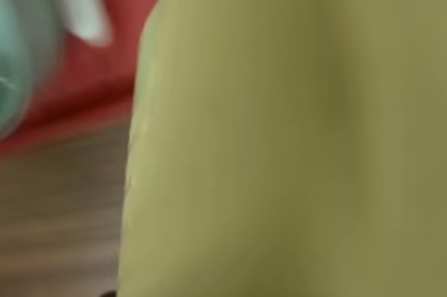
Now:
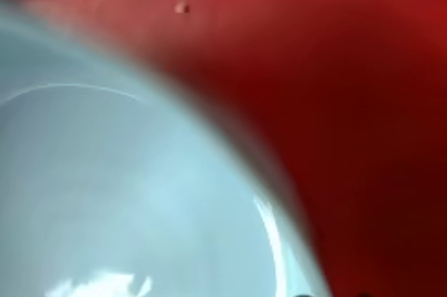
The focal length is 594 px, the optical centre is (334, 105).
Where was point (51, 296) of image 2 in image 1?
out of view
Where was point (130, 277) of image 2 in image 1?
out of view
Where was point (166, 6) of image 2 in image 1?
out of view
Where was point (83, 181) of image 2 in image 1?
out of view
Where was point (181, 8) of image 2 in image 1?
out of view
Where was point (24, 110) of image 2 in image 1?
out of view
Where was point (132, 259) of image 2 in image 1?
out of view
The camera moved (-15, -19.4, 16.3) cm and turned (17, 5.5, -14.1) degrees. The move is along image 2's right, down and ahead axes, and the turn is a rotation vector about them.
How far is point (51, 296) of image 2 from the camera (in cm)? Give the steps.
Match in image 1: out of view, so can't triangulate
Depth ≈ 13.0 cm
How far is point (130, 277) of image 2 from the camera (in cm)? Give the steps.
Match in image 1: out of view, so can't triangulate
Depth ≈ 12.9 cm
